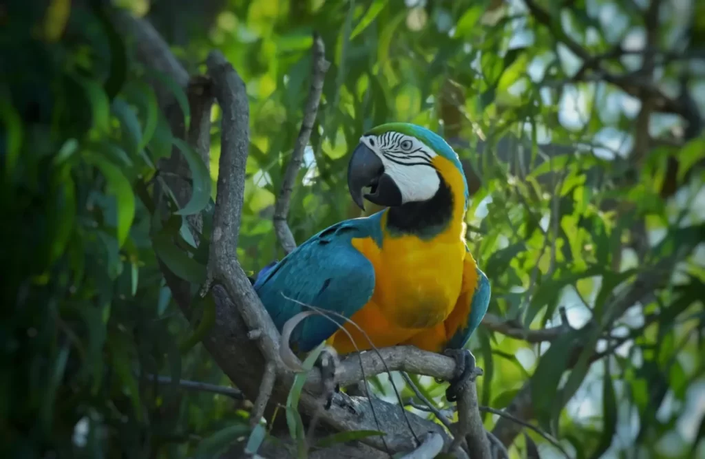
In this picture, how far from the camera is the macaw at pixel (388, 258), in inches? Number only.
61.0
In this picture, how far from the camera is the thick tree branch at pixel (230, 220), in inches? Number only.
56.8
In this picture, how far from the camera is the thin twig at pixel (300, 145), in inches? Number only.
65.3
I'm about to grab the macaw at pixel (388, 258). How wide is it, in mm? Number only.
226
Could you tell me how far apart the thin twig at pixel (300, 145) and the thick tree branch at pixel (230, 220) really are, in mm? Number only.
252
